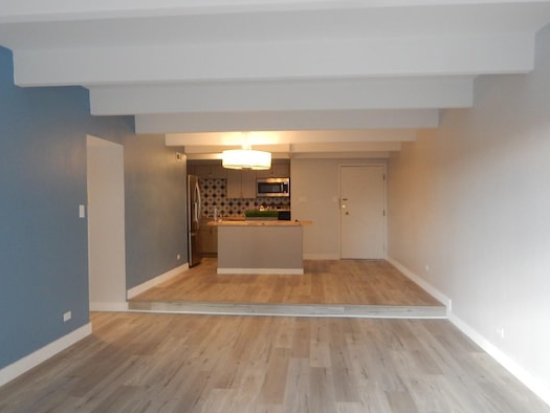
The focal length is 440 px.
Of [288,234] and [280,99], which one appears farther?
[288,234]

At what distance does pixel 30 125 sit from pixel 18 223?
0.83 m

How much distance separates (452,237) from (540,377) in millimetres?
2149

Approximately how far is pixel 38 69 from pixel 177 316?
311cm

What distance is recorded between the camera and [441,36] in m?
3.15

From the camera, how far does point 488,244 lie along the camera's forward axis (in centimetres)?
401

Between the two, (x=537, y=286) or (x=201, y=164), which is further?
(x=201, y=164)

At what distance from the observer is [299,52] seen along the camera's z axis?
3.18 meters

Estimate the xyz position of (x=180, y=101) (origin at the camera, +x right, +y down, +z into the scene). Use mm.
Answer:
(-940, -1046, 4414)

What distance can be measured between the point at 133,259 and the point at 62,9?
155 inches

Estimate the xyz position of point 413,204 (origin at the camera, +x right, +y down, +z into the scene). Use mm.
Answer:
(2180, -22, 7031)

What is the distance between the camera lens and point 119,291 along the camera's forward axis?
546 centimetres

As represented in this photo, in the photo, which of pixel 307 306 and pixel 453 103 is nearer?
pixel 453 103

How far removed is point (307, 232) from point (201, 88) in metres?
5.52

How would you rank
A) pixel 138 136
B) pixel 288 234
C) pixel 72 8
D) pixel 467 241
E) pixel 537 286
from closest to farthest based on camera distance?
pixel 72 8, pixel 537 286, pixel 467 241, pixel 138 136, pixel 288 234

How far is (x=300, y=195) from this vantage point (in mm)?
9378

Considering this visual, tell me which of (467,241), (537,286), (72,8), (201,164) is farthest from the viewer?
(201,164)

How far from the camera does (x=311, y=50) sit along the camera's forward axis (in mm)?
3174

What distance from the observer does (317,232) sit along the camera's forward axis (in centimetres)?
939

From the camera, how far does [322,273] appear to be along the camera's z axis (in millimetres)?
7684

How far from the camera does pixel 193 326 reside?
4.84m

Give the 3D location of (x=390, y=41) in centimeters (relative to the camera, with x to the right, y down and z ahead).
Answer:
(81, -116, 316)

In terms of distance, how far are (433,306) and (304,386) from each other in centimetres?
253
